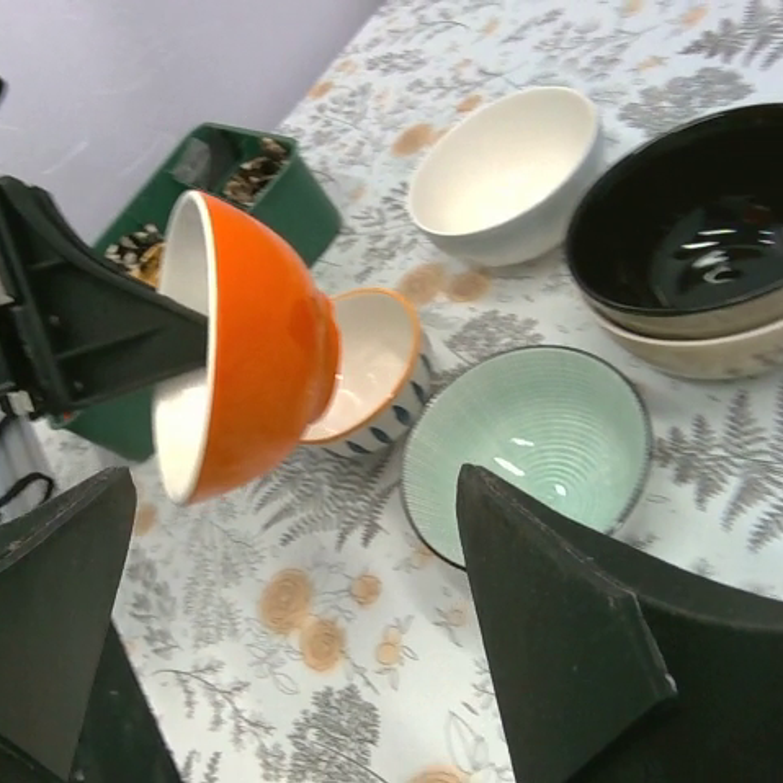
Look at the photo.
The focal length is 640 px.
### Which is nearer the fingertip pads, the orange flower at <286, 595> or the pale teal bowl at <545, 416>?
The pale teal bowl

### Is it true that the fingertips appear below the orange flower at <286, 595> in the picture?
No

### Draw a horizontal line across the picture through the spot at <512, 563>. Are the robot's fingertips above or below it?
Above

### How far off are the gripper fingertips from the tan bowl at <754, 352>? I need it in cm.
21.0 cm

